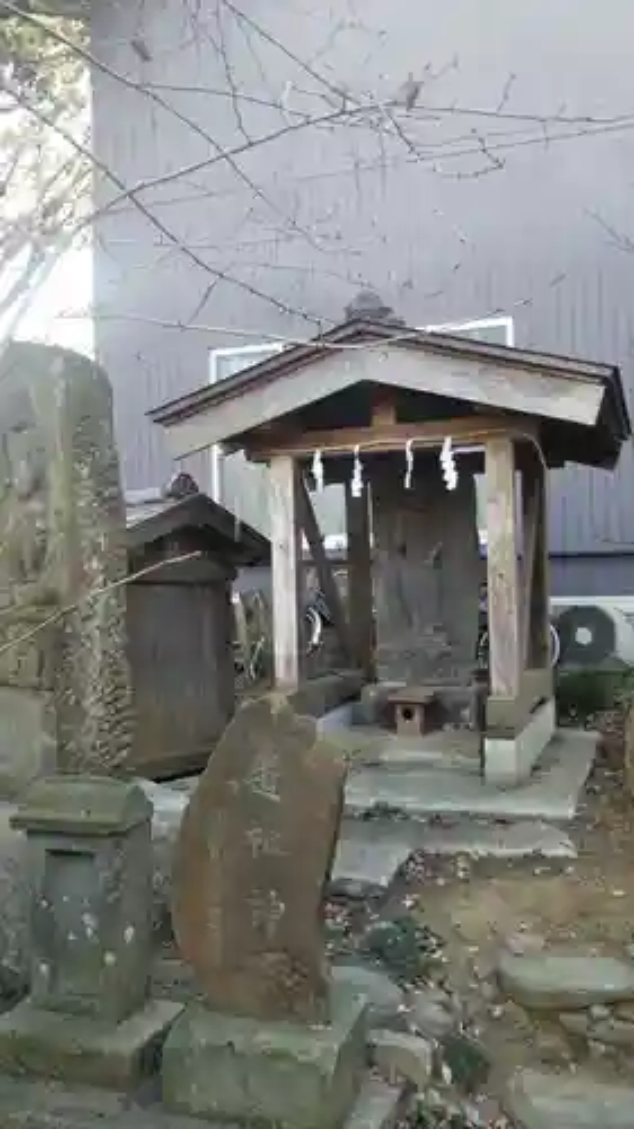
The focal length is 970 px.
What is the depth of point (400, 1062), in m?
3.35
